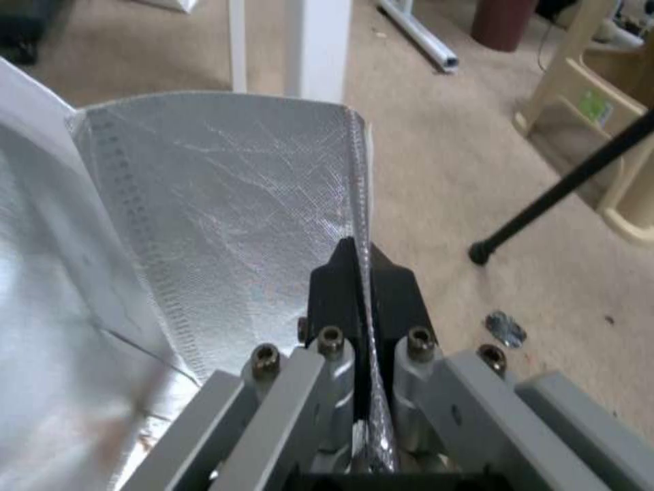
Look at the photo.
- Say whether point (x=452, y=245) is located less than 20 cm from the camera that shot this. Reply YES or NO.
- NO
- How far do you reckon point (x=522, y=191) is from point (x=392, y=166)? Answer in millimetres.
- 253 mm
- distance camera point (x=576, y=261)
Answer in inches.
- 21 in
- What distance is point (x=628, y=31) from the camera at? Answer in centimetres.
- 161 cm
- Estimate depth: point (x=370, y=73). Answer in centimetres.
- 89 cm
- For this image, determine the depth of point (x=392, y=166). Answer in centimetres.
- 64 cm
